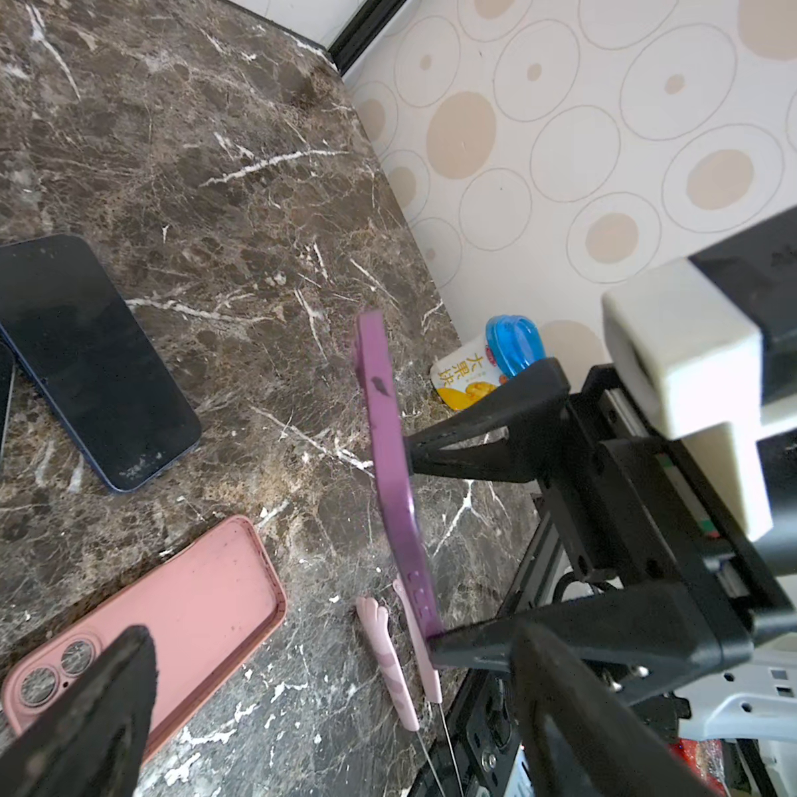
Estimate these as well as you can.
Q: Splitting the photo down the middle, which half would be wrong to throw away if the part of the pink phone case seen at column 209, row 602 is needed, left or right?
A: Left.
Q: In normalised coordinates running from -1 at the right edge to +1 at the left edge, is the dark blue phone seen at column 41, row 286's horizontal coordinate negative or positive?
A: Positive.
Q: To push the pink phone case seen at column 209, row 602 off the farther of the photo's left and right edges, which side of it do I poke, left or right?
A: Left.
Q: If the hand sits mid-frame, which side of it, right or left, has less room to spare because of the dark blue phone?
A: Left.
